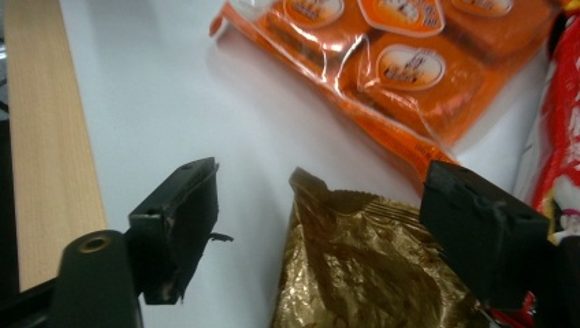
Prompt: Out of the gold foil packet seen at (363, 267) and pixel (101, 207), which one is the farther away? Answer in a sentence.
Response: Seen from the camera, of the gold foil packet seen at (363, 267) and pixel (101, 207) the further one is pixel (101, 207).

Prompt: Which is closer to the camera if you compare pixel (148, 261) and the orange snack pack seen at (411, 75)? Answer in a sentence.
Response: In this photo, of pixel (148, 261) and the orange snack pack seen at (411, 75), the one closer to the camera is pixel (148, 261).

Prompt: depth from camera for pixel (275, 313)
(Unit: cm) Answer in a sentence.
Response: The distance from the camera to pixel (275, 313) is 10.9 cm.

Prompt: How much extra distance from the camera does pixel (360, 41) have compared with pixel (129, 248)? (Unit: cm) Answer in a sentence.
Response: Relative to the camera, pixel (360, 41) is deeper than pixel (129, 248) by 9.9 cm.

